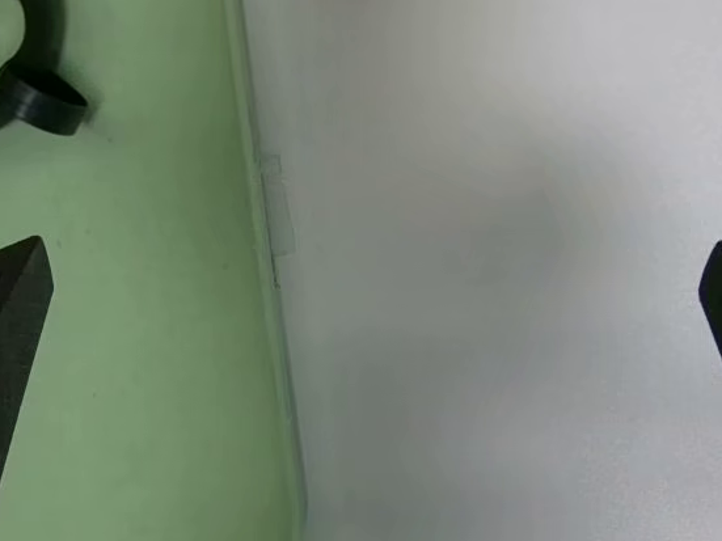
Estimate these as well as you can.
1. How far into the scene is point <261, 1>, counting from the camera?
about 0.267 metres
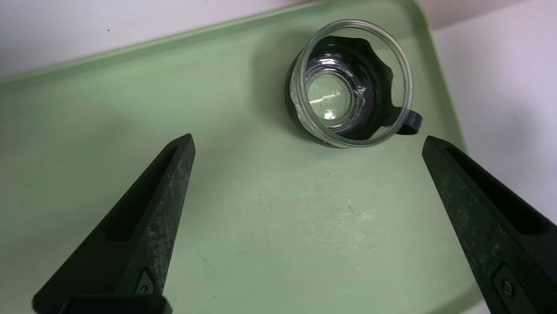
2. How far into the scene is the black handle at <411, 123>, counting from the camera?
about 0.204 metres
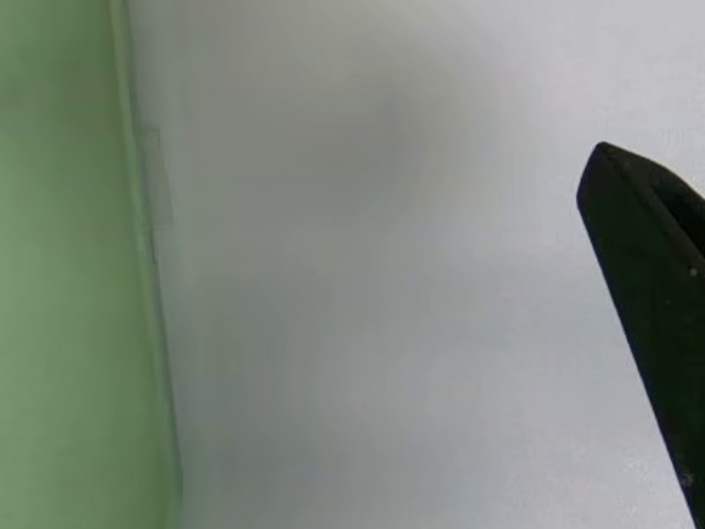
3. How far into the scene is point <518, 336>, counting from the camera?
about 0.263 metres
